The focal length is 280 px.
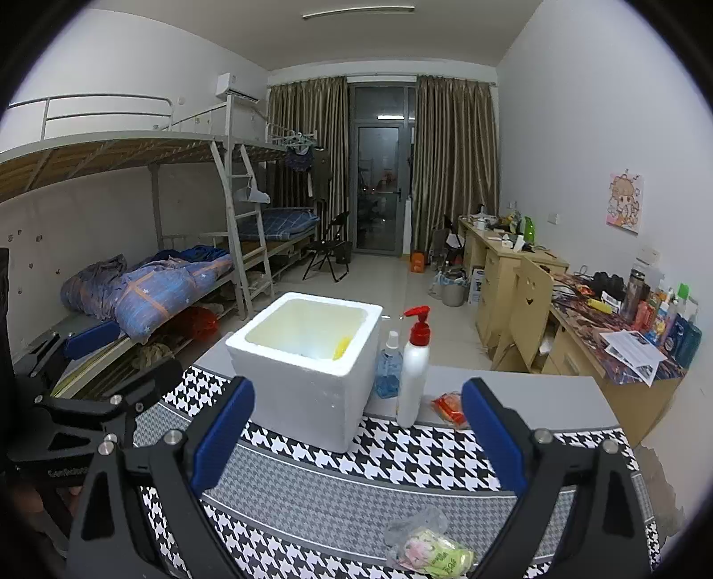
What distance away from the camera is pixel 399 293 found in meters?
2.786

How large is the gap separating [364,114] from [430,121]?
3.116ft

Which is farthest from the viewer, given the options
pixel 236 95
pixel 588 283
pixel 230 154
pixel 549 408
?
pixel 236 95

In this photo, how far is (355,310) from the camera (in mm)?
430

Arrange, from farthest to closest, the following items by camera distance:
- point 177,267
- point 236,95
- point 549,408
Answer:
point 236,95
point 177,267
point 549,408

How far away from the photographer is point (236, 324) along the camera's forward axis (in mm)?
2131

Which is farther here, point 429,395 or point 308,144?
point 308,144

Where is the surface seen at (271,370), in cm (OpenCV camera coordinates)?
(-10.4, 8.1, 31.3)

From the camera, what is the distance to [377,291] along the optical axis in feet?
9.289

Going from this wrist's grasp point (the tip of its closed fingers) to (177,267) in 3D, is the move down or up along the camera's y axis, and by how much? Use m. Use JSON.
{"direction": "up", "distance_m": 0.246}

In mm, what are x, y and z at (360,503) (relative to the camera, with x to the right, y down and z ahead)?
(4, 254, 278)

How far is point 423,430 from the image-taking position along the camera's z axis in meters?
0.393

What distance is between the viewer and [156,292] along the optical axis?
110.2 centimetres

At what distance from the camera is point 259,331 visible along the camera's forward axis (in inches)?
14.96

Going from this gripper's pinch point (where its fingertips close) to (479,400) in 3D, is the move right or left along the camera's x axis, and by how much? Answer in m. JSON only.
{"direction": "right", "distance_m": 0.046}

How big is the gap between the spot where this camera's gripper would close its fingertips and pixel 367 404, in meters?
0.350

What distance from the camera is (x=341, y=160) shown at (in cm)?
341.7

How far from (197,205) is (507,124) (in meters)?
3.812

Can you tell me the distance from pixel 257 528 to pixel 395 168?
3962 mm

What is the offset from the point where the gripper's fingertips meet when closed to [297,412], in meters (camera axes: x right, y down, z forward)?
(-0.079, 0.106, 0.204)

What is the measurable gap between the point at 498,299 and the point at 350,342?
5.299ft

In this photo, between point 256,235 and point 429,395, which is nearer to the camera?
point 429,395

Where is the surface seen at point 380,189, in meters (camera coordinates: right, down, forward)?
(0.333, -1.635, 3.659)

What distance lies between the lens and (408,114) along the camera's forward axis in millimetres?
3097

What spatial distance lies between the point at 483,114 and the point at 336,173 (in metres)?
2.256

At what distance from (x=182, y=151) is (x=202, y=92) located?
1.326m

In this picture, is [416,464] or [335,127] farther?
[335,127]
